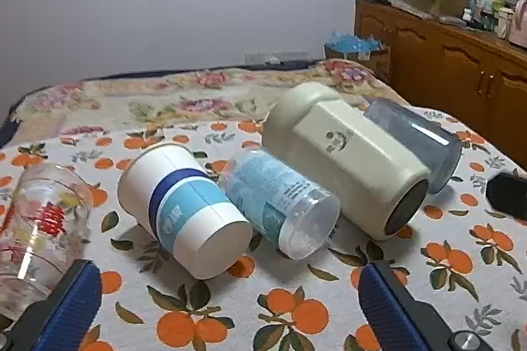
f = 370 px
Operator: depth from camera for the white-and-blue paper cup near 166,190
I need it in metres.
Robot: 0.239
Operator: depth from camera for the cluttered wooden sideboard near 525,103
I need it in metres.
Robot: 1.086
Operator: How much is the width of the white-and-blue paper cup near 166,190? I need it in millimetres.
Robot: 53
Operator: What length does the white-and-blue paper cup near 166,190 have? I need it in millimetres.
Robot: 101
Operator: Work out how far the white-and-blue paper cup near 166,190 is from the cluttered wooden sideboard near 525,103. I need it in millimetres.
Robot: 1489
